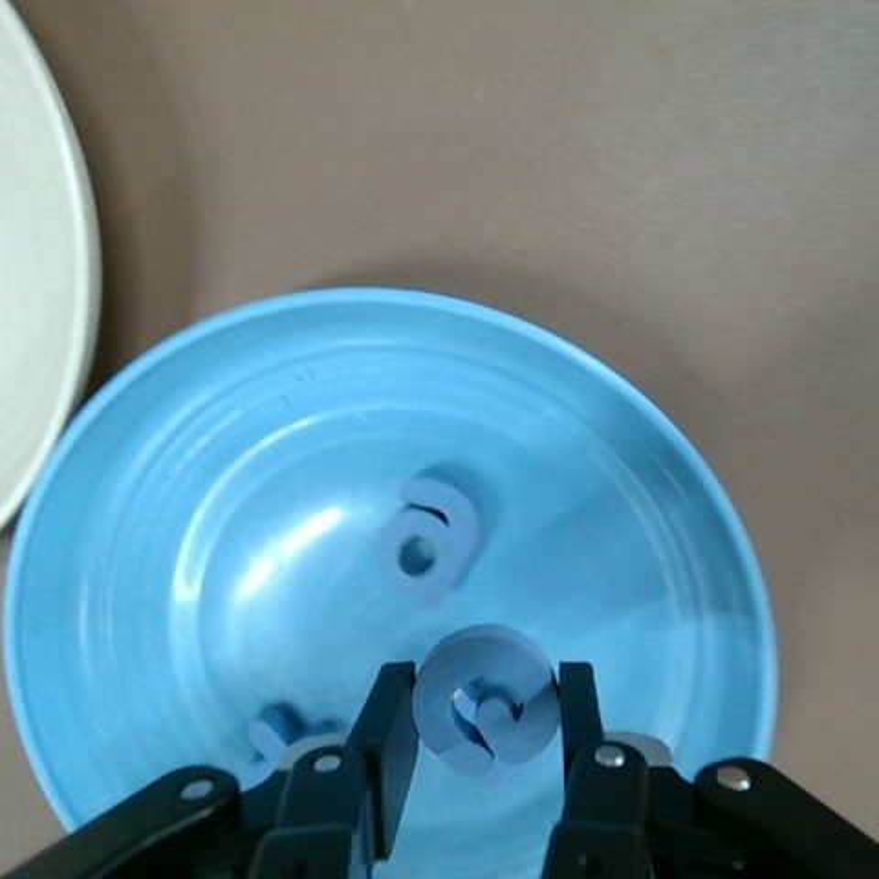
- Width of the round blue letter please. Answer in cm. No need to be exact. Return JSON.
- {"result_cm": 3}
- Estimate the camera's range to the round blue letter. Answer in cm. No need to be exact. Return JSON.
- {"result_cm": 14}
